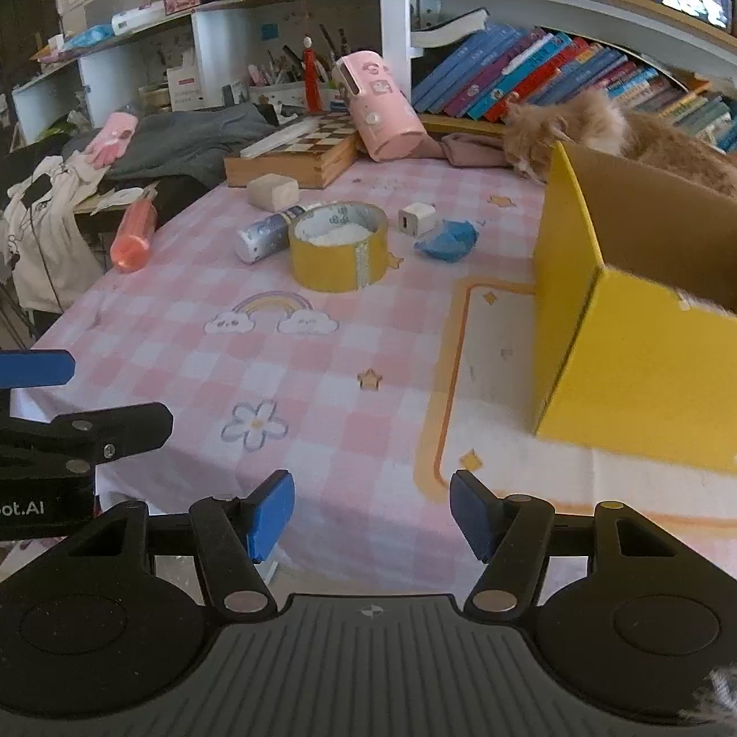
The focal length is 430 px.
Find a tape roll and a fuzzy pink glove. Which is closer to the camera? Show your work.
Tape roll: pixel (347, 267), depth ≈ 32.0 cm
Fuzzy pink glove: pixel (110, 144), depth ≈ 57.6 cm
Depths: 32.0 < 57.6
Answer: tape roll
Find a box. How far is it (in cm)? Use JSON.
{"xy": [687, 323], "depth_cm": 14.7}
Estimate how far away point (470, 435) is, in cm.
23.8
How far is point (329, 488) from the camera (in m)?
0.218
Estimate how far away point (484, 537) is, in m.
0.092
